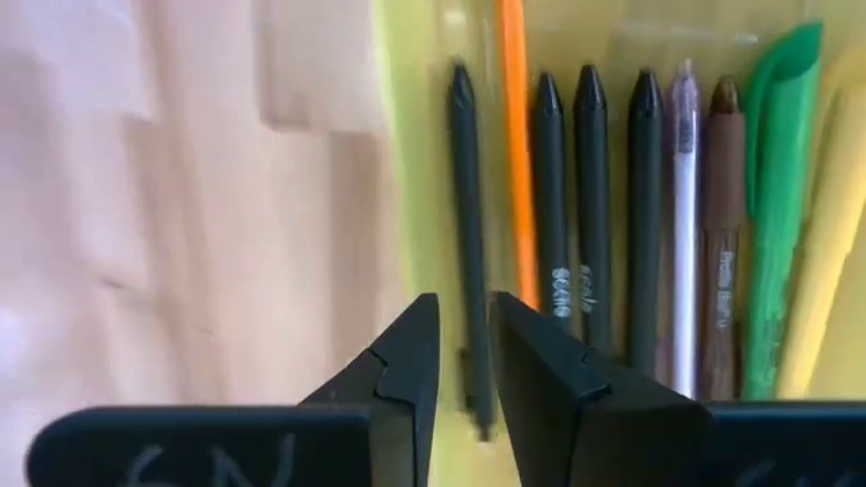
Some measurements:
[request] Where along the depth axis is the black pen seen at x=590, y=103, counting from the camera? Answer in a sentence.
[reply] It's 13.4 cm away.
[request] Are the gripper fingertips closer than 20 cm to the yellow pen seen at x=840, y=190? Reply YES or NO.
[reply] YES
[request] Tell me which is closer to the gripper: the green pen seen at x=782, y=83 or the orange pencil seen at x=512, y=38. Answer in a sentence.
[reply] The orange pencil sits closer.
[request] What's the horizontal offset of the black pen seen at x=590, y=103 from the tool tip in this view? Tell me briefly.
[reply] Approximately 3.8 cm to the right.
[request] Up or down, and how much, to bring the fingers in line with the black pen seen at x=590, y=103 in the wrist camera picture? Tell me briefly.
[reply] 4.8 cm up relative to the gripper axis.
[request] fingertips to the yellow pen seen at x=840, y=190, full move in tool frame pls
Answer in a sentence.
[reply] Go 11.1 cm to the right, 2.4 cm up and 3.1 cm forward.
